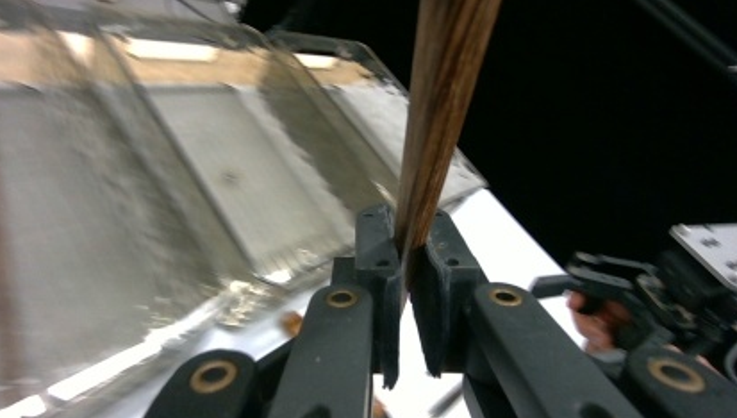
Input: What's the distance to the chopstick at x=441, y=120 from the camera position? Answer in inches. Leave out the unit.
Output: 2.3
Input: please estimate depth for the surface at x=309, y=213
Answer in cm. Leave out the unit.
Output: 38.5
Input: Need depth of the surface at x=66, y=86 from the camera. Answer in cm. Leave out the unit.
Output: 26.9
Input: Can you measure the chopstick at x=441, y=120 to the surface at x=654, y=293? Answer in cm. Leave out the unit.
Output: 33.5
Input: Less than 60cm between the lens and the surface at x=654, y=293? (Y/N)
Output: Y.
